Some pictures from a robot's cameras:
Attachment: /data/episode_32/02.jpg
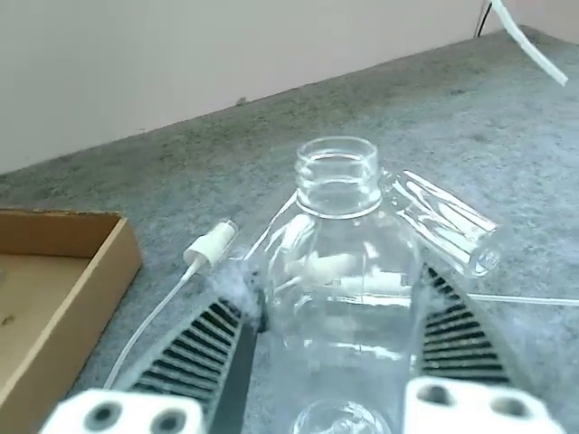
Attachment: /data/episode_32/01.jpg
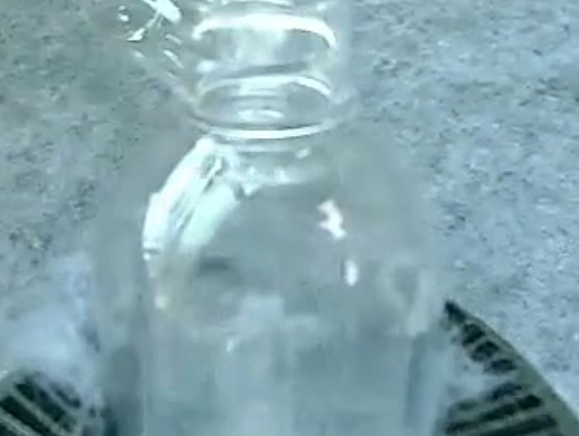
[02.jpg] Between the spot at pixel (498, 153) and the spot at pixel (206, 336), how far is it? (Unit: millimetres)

I get 353 mm.

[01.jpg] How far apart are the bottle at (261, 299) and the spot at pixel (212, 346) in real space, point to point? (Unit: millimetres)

roughly 9 mm

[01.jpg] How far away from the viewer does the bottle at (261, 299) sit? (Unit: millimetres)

Somewhere near 107 mm.

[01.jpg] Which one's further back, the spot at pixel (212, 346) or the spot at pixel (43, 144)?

It's the spot at pixel (43, 144).

